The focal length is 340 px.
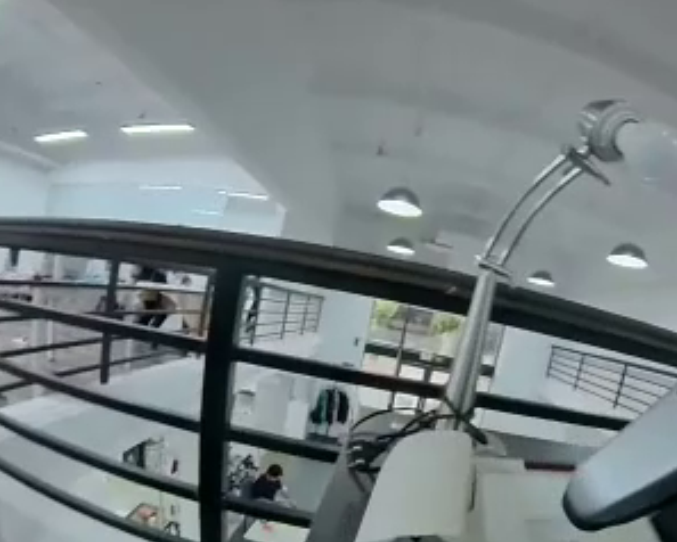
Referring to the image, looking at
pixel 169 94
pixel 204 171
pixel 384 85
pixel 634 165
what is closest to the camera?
pixel 634 165

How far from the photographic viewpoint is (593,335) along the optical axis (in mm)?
578

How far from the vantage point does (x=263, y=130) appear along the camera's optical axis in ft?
13.157

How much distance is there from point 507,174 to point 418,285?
16.801ft

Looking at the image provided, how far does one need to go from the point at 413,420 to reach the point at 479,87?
13.979ft

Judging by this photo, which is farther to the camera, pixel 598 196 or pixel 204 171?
pixel 204 171

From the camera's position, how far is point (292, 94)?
4.179 m

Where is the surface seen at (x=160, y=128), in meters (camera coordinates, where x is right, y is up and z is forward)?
(-2.565, 2.127, 4.977)

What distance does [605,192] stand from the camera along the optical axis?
4300 mm

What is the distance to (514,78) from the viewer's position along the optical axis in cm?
336.3

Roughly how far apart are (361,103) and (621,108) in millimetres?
4703

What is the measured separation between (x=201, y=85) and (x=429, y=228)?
5.158m

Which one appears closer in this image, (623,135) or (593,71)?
(623,135)

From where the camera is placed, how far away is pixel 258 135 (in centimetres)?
397.8

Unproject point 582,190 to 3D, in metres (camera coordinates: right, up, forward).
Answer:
(3.514, 1.413, 4.474)

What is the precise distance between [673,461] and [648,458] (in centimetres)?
1.0

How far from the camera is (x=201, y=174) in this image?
5.479m

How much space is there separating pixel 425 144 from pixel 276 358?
4.877 metres

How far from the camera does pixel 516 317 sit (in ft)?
1.997

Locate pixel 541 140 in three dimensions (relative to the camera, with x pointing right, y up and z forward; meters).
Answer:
(2.490, 1.829, 4.034)

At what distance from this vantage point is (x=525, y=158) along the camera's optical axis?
14.673 ft

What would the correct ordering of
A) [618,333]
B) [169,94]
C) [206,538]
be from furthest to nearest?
[169,94] > [206,538] > [618,333]
